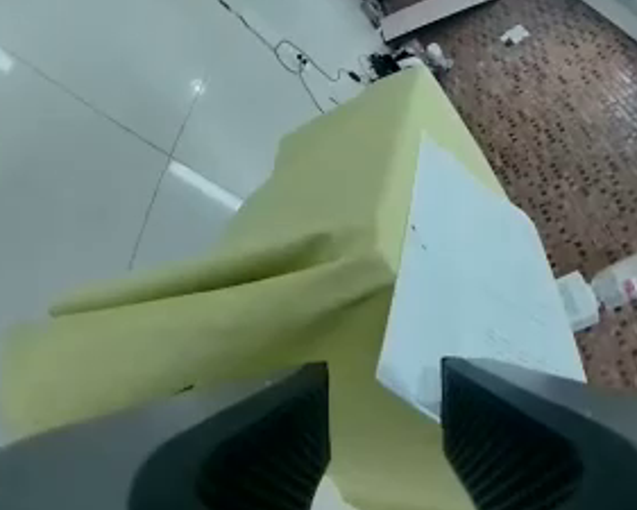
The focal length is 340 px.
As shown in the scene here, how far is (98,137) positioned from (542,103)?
3495 millimetres

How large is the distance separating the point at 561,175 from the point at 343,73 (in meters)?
1.995

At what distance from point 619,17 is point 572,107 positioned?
1.379m

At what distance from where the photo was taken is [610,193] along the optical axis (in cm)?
200.7

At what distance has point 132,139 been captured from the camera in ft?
2.985

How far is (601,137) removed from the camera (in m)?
2.148

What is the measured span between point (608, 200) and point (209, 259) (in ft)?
9.541

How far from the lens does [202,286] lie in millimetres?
188

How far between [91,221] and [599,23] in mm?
4479

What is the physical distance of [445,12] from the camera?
3894 mm

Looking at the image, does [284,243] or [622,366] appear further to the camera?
[622,366]

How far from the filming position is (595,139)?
219.3 centimetres

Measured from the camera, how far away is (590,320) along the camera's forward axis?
179.7cm

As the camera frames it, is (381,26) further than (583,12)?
Yes

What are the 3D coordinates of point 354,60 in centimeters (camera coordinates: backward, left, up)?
(-273.7, -28.8, 174.2)

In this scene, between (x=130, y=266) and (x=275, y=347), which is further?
(x=130, y=266)

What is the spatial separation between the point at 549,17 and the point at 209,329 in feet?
15.582

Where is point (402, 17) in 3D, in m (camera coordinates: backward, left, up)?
(-4.326, -1.196, 3.627)

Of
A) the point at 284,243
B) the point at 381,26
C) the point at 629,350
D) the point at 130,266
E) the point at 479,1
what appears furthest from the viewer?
the point at 381,26

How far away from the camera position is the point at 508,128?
9.344 ft

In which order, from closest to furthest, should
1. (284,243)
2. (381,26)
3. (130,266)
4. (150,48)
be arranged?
(284,243) → (130,266) → (150,48) → (381,26)

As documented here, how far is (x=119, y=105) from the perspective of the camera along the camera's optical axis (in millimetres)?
904

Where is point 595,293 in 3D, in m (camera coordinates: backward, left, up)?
(-1.772, -1.734, -0.308)
